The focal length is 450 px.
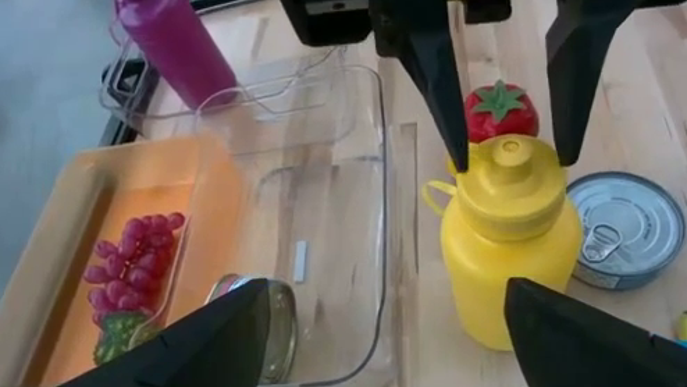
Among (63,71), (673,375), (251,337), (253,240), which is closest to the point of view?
(673,375)

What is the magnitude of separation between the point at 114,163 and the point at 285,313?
0.907 ft

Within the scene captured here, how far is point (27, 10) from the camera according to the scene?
10.125ft

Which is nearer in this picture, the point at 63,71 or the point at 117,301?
the point at 117,301

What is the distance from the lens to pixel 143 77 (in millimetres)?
607

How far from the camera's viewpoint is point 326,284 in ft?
1.291

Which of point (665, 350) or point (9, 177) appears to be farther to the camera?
point (9, 177)

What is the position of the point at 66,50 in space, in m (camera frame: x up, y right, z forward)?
(0.825, -1.609, 2.652)

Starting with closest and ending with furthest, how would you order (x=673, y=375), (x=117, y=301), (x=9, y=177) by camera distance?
1. (x=673, y=375)
2. (x=117, y=301)
3. (x=9, y=177)

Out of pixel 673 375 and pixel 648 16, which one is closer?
pixel 673 375

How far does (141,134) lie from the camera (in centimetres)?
57.1

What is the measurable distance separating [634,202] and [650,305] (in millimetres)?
74

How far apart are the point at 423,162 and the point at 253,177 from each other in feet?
0.593

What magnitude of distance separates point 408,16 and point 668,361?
0.484 feet

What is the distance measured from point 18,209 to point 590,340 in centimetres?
241.8

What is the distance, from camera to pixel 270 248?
0.430 m

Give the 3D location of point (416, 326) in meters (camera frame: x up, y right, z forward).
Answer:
(-0.105, 0.058, 0.351)

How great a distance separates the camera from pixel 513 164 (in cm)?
18.3

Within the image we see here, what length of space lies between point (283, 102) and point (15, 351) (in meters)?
0.365

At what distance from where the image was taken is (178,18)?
1.564 ft

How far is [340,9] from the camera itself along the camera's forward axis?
0.204m

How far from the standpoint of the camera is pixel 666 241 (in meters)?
0.303

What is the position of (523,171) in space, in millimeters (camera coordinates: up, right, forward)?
(9, 75, 186)
